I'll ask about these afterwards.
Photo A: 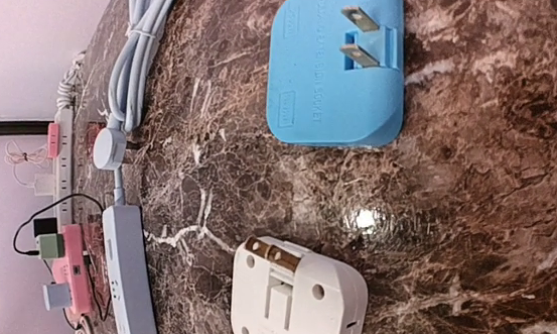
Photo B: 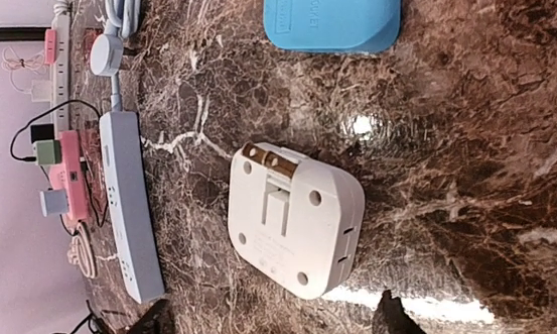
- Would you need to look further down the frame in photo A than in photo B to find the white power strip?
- yes
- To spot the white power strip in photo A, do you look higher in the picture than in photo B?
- no
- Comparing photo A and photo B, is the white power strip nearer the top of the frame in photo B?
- yes
